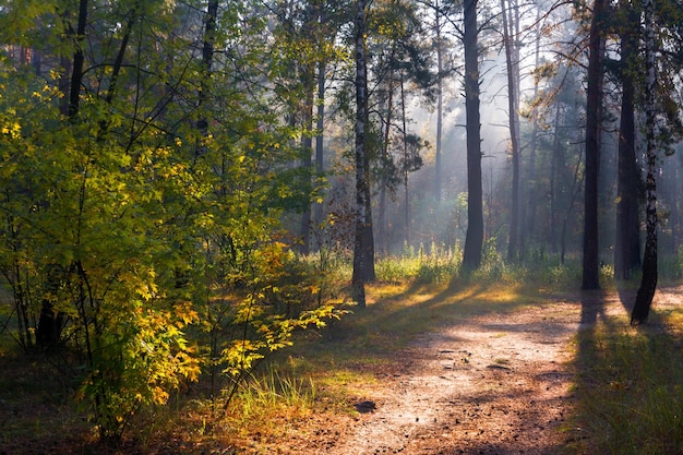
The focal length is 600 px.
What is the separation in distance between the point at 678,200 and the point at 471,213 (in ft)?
139

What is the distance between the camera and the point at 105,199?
477 centimetres

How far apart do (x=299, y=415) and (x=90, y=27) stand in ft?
27.5

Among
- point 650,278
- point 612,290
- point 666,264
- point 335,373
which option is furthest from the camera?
point 666,264

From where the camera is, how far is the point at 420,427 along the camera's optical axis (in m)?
5.77

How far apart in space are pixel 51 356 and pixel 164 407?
2.63 m

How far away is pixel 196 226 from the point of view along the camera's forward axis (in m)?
5.73

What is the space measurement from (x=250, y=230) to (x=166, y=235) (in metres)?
0.82

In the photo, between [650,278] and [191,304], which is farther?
[650,278]

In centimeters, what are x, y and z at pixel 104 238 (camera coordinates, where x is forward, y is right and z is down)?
(455, -181, 8)

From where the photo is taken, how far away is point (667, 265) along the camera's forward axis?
21.1m

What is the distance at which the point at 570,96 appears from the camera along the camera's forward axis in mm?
39719

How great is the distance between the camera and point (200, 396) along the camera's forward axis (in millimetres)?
6730

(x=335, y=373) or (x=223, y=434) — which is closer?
(x=223, y=434)

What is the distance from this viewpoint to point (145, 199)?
17.4 feet

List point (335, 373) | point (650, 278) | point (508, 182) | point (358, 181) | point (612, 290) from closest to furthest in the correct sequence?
1. point (335, 373)
2. point (650, 278)
3. point (358, 181)
4. point (612, 290)
5. point (508, 182)

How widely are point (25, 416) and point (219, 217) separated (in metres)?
2.81

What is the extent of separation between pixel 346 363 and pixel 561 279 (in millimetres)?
11228

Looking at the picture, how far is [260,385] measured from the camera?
7.03 m

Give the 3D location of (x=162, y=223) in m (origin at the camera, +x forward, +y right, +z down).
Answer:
(5.84, -1.76, -0.04)

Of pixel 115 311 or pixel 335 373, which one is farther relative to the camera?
pixel 335 373

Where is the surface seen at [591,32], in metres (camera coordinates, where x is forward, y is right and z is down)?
(13.30, 5.59, -4.36)

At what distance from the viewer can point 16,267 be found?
6.41 m
